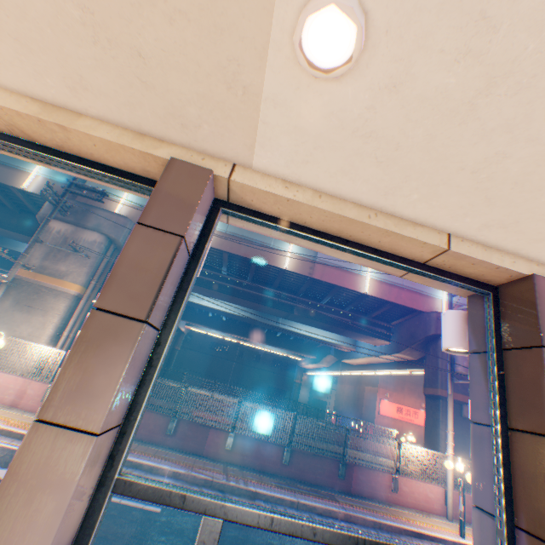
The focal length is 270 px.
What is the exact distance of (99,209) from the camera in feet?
47.2

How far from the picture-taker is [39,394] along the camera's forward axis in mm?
10094

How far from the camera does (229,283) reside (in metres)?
18.2

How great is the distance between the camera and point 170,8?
1.25m

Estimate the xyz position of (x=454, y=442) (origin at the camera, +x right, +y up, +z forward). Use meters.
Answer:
(8.95, -8.37, 13.42)

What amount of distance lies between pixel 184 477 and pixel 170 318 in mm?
8919

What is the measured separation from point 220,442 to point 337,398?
33.9m

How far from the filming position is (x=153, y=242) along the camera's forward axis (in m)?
1.70

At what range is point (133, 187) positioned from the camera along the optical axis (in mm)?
2246

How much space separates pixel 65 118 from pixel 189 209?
1.15m

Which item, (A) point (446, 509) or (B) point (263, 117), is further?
(A) point (446, 509)

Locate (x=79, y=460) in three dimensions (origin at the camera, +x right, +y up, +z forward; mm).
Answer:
(-902, -878, 1274)

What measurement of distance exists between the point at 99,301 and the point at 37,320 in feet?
47.7

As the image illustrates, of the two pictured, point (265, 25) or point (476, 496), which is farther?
point (476, 496)

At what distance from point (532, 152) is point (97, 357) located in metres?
2.52

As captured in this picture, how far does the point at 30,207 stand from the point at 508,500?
75.2 ft

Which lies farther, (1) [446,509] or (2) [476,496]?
(1) [446,509]

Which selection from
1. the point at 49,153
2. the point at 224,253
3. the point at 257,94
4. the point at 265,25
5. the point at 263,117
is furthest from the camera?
the point at 224,253

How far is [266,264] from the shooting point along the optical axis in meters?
16.0

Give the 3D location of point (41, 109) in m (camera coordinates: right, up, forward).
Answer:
(-1.64, 1.16, 1.93)

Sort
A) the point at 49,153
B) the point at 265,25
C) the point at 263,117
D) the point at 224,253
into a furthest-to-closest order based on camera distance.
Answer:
the point at 224,253 → the point at 49,153 → the point at 263,117 → the point at 265,25

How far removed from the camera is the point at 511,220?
1876 mm

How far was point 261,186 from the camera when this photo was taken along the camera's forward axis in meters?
2.02
